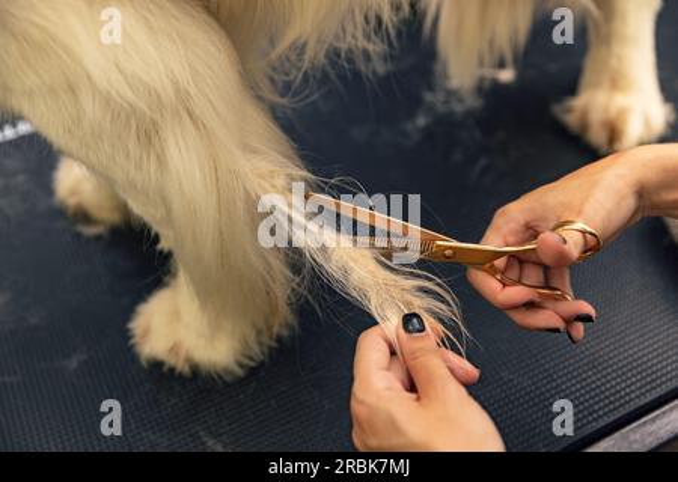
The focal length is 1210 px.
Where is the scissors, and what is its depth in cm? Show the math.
Position in the image: (448, 244)
Endpoints: (306, 196), (598, 250)
Apparent size = sqrt((598 - 306)^2 + (250 - 196)^2) = 297 px
Real size: about 17.5 cm
Depth = focal length * real size / apparent size = 1210 * 17.5 / 297 = 71.3 cm
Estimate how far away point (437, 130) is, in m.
0.994
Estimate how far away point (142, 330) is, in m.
0.857
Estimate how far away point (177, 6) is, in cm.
68.0
